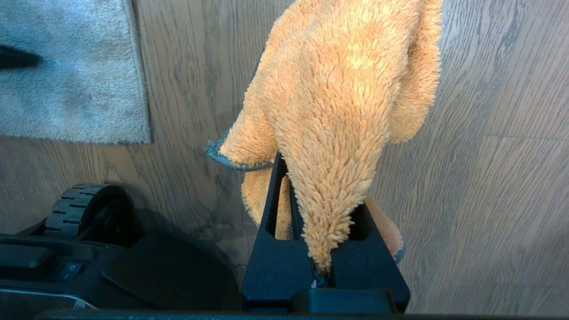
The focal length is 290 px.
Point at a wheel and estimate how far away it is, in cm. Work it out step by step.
Location: (86, 199)
Edges: (67, 189), (90, 222)
Apparent size = √((90 − 67)² + (222 − 189)²) = 40 px
Physical size ≈ 6.4 cm
Distance from the camera = focal length × physical size ÷ apparent size = 290 × 6.4 ÷ 40 = 46.4 cm
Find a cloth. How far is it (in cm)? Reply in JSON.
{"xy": [74, 98], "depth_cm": 43.3}
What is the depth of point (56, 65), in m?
0.416
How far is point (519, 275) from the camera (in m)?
0.554
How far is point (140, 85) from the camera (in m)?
0.433
